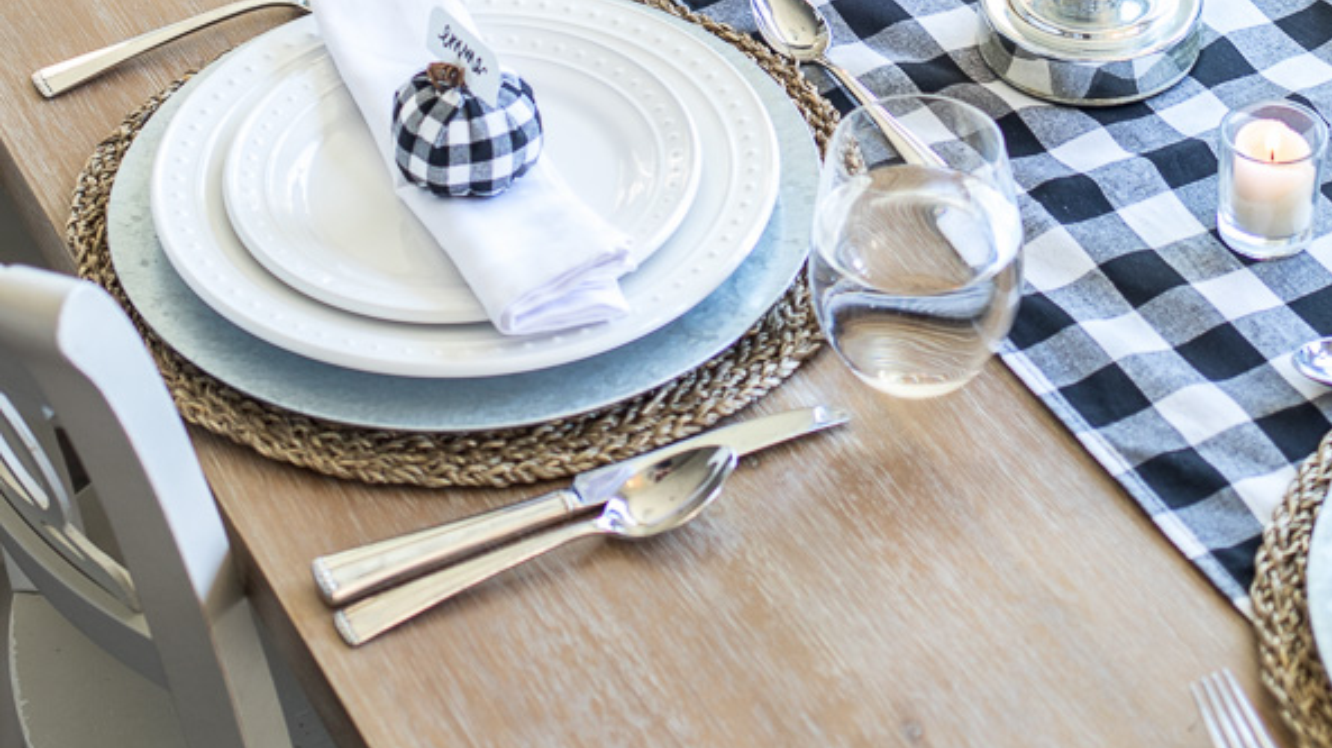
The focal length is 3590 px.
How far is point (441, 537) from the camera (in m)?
1.52
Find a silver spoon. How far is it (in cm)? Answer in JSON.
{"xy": [621, 515], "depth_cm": 153.1}
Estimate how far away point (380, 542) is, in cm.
152.2
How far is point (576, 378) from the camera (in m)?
1.58
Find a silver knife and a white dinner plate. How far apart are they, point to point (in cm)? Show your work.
Silver knife: pixel (537, 508), depth ≈ 153.1 cm
White dinner plate: pixel (477, 342), depth ≈ 158.2 cm
Difference in the image plane ≈ 7.2 cm
Depth difference = 158.2 − 153.1 = 5.1 cm
Total distance = √(difference in the image plane² + depth difference²) = √(7.2² + 5.1²) = 8.8 cm
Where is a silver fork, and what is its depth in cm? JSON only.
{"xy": [212, 19], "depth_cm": 178.6}
